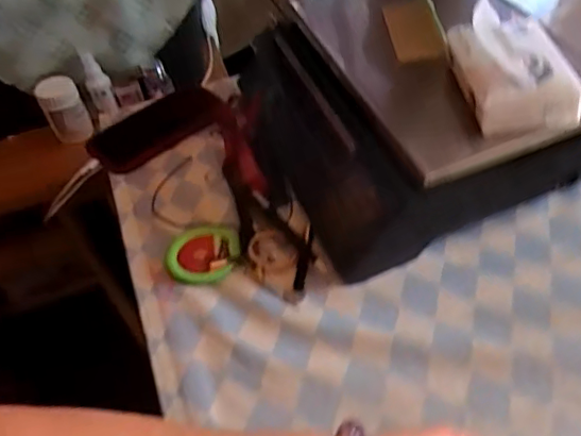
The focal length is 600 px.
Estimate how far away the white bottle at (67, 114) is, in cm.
89.0
